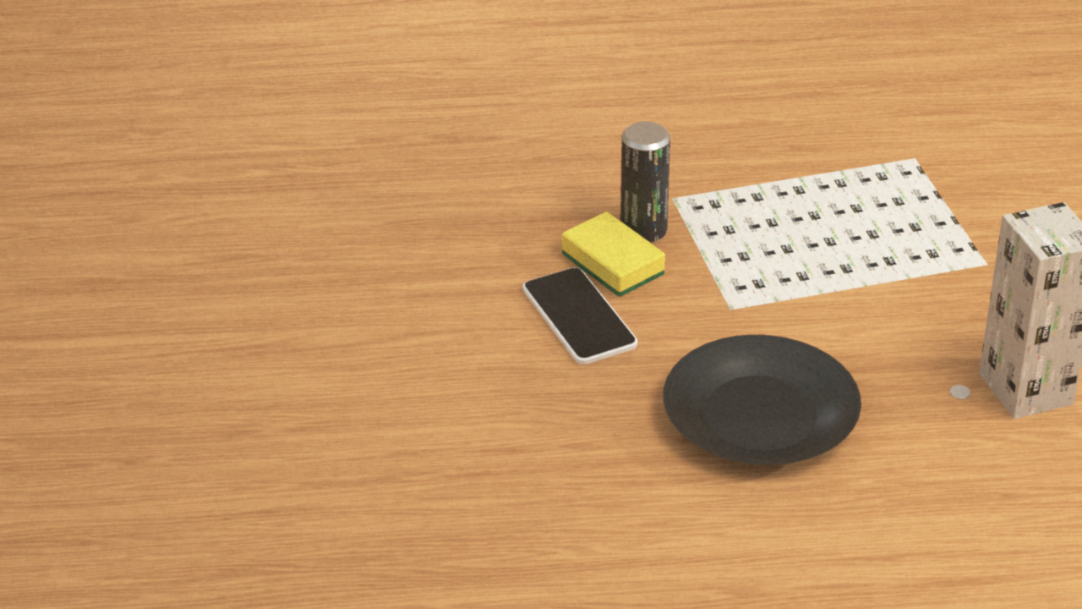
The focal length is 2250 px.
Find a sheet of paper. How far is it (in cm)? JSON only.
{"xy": [826, 233], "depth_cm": 251.3}
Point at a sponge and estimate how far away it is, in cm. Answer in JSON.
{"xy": [613, 254], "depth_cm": 243.9}
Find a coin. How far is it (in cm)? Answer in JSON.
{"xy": [959, 392], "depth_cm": 229.9}
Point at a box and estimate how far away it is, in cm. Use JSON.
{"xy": [1035, 311], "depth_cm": 218.2}
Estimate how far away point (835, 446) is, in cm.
220.5
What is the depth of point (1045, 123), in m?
2.68
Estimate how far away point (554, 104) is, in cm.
272.1
